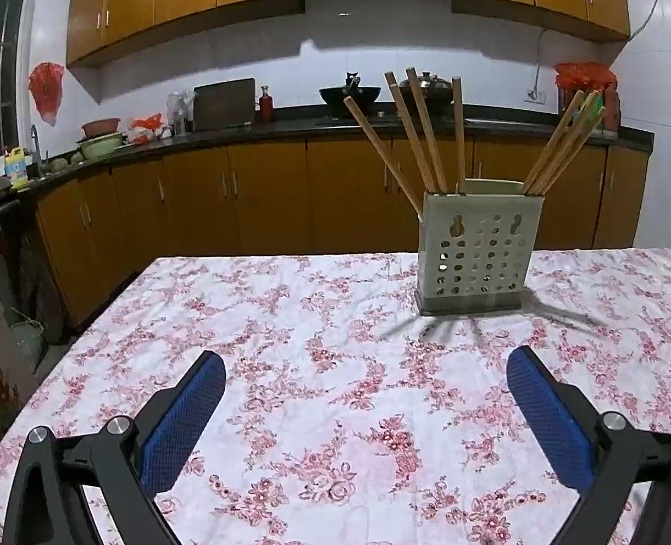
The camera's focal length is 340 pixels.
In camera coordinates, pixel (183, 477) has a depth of 20.4 cm.
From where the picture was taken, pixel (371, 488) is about 19.9 cm away.
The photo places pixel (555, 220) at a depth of 148.3 cm.
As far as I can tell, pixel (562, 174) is 137.2 cm from the camera.
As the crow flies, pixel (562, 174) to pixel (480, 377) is 158.7 cm.
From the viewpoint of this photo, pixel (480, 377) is 28.4 cm away.
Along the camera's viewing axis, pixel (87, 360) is 31.3 cm out.
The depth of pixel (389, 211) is 154.6 cm.
